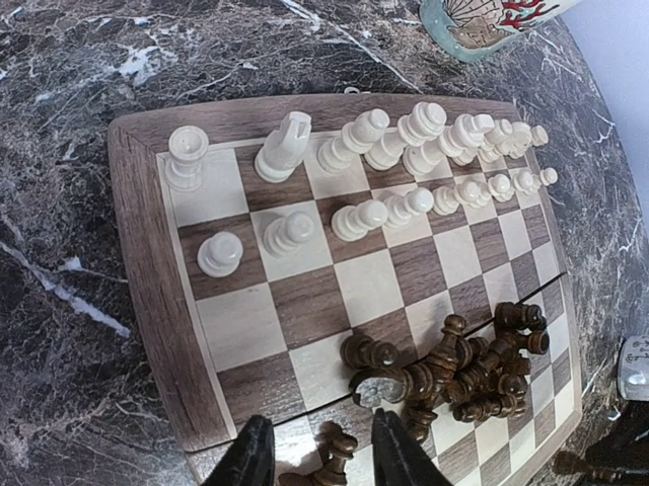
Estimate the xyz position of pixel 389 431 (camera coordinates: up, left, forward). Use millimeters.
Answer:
(-46, -18, 76)

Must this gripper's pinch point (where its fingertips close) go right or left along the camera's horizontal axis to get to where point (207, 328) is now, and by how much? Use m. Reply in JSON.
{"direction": "left", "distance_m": 0.044}

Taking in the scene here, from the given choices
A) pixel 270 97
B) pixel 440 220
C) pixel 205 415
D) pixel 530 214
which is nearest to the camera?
pixel 205 415

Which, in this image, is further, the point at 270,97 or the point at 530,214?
the point at 530,214

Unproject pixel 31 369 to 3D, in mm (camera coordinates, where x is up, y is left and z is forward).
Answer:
(-57, 130, 115)

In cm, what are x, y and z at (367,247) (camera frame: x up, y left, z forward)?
(-0.2, -2.4, 16.1)

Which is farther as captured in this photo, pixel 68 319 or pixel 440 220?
pixel 440 220

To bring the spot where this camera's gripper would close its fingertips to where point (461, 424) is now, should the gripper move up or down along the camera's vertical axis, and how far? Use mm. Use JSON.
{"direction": "down", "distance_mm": 48}

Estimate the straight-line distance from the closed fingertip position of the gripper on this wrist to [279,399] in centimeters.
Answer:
4.5

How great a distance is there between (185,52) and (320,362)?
0.179 metres

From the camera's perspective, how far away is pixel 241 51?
0.182 meters

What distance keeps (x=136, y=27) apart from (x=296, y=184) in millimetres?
140

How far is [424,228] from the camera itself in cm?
17.6

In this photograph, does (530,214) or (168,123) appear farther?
(530,214)

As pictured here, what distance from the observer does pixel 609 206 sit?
0.352m

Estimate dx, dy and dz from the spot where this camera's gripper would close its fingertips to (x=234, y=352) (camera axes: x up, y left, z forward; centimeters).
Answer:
(1.1, 3.4, 3.8)

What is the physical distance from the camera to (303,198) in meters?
0.153

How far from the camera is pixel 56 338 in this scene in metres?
0.123

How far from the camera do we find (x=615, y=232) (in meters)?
0.347

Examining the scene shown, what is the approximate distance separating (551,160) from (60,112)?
40.6 cm

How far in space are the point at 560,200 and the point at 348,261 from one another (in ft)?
0.884

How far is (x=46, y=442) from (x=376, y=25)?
0.335 m

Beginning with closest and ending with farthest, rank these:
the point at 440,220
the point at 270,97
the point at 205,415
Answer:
the point at 205,415, the point at 270,97, the point at 440,220

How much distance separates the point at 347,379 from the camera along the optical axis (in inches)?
5.73

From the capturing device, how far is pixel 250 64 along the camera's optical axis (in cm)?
18.2

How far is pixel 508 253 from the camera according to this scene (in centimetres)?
20.1

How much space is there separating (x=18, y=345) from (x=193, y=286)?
9.5 centimetres
